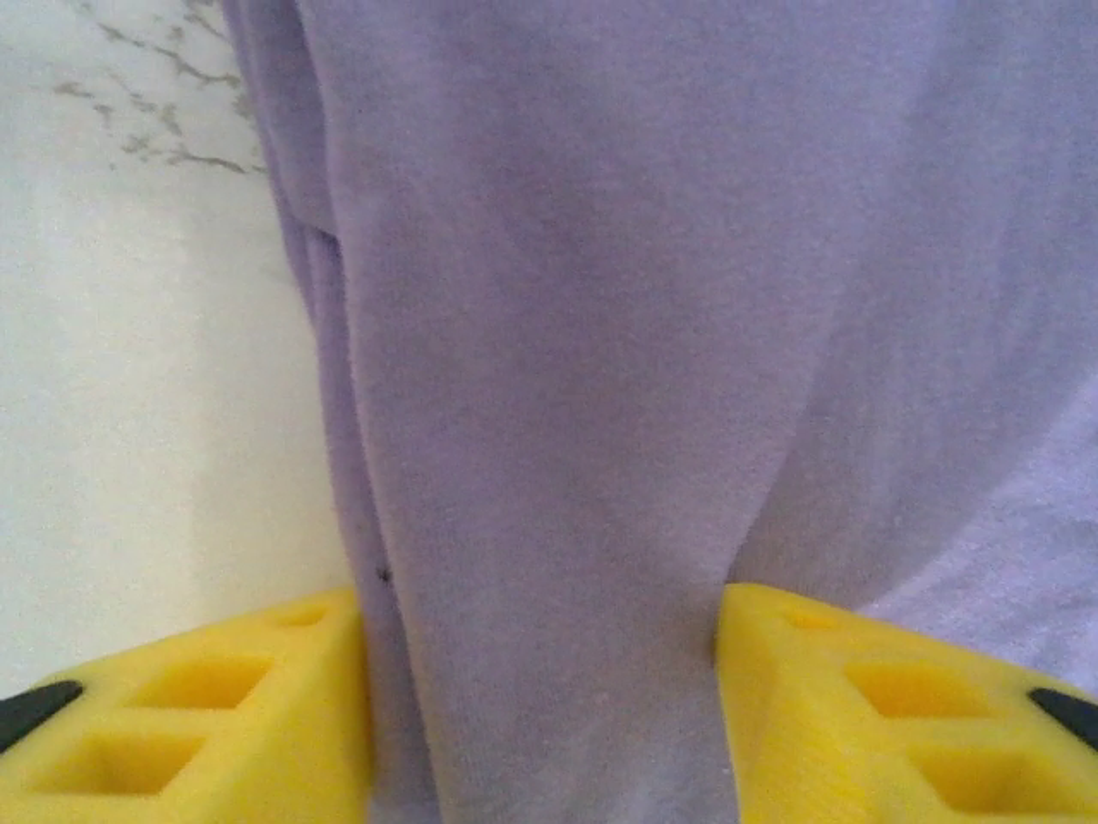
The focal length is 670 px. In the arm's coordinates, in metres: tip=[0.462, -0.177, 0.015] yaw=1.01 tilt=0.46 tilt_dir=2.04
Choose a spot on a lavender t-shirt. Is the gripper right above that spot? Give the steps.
Lavender t-shirt: at (603, 344)
Where the gripper would land: (551, 615)
Offset right in the image ≈ 0.007 m
Offset up in the image ≈ 0.039 m
Image right, in the arm's axes = (cos(yaw), sin(yaw)) = (cos(1.01), sin(1.01)) = (0.532, 0.847)
Image up, in the arm's axes = (-sin(yaw), cos(yaw)) = (-0.847, 0.532)
Move = offset right × image right + offset up × image up = 0.007 × (0.532, 0.847) + 0.039 × (-0.847, 0.532) = (-0.029, 0.027) m
New position = tip + move = (0.462, -0.177) + (-0.029, 0.027) = (0.433, -0.150) m
Distance to move = √((-0.029)² + 0.027²) = 0.040 m
Lined up (within 0.02 m)? 0.040 ≥ 0.02, so no
